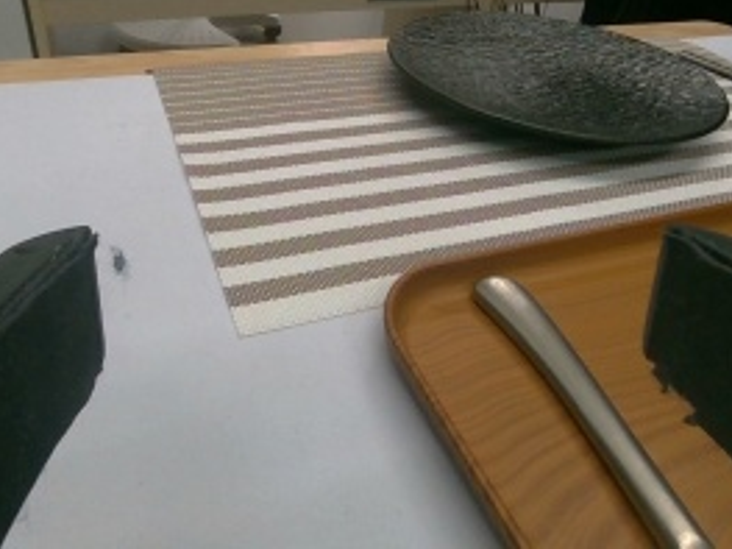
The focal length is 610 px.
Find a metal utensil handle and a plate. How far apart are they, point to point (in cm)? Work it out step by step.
Metal utensil handle: pixel (507, 305), depth ≈ 21.7 cm
Plate: pixel (566, 82), depth ≈ 39.9 cm
Offset across the image ≈ 15.6 cm
Depth offset = 39.9 − 21.7 = 18.2 cm
Straight-line distance = √(offset across the image² + depth offset²) = √(15.6² + 18.2²) = 24.0 cm
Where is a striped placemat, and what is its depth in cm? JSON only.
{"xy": [349, 188], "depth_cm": 29.0}
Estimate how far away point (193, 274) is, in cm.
23.3
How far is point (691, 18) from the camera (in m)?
1.42
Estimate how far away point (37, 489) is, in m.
0.16
